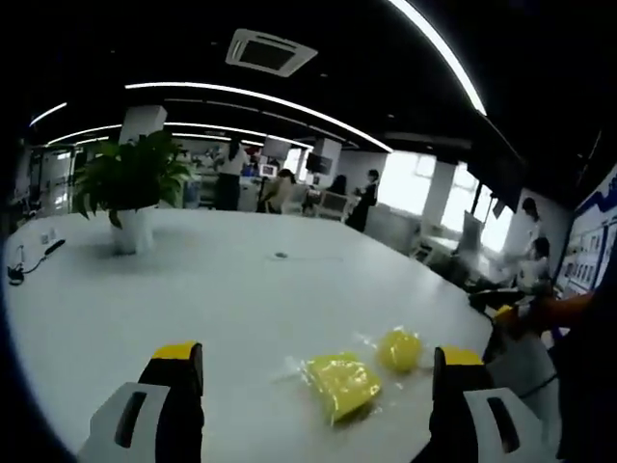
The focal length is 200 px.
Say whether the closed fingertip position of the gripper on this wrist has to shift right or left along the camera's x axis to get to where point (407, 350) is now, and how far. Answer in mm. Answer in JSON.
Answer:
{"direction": "right", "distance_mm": 149}

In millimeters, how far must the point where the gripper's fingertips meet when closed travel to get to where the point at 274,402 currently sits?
162

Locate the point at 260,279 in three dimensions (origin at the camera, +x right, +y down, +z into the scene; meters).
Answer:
(-0.138, 0.070, 0.470)

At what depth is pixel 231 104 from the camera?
3858 mm

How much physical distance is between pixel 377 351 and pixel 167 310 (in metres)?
0.38

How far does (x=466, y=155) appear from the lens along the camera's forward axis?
10.777ft

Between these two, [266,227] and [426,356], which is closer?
[426,356]

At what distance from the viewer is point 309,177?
3857 millimetres

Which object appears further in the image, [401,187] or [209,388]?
[401,187]

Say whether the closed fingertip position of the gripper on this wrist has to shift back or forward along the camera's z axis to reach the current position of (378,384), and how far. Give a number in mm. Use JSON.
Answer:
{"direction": "forward", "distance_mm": 90}

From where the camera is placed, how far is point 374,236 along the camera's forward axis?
164.2 centimetres

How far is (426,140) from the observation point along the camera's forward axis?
11.523 ft

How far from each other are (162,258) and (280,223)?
649 mm

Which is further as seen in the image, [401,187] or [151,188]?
[401,187]

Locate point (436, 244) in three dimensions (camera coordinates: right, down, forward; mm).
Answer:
(1353, -59, 2069)

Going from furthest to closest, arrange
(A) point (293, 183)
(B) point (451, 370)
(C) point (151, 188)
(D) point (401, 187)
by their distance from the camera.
1. (D) point (401, 187)
2. (A) point (293, 183)
3. (C) point (151, 188)
4. (B) point (451, 370)

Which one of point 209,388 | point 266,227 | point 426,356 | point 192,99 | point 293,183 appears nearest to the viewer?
point 209,388

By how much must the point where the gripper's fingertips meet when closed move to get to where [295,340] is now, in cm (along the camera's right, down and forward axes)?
(-3.6, 10.0, 18.8)

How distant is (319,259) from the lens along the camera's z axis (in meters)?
0.68

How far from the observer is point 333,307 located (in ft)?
1.43

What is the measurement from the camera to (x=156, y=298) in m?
0.28

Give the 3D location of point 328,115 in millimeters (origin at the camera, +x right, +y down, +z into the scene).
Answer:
(210, -2937, 3754)

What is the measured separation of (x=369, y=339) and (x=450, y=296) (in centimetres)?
48.5

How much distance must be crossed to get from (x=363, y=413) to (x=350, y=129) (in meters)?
5.09

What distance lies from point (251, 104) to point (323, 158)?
2.64 metres

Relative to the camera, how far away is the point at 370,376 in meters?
0.23

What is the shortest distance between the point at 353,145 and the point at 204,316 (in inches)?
272.78
